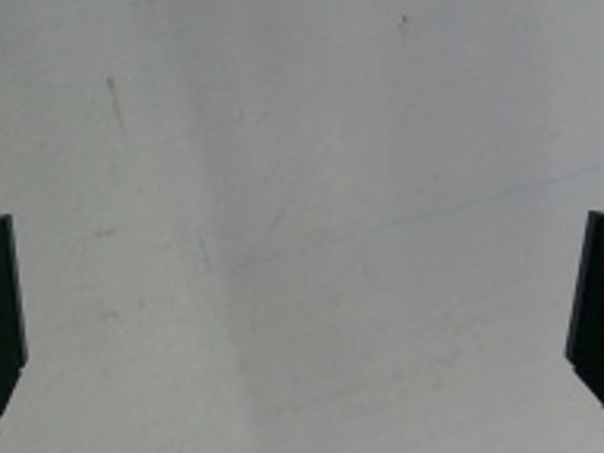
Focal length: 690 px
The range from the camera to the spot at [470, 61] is 20 centimeters.
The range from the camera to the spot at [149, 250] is 20 centimeters.
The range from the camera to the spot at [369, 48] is 20 centimeters.
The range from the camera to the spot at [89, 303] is 21 centimeters.
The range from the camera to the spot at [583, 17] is 21 centimeters.
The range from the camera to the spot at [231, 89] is 19 centimeters.
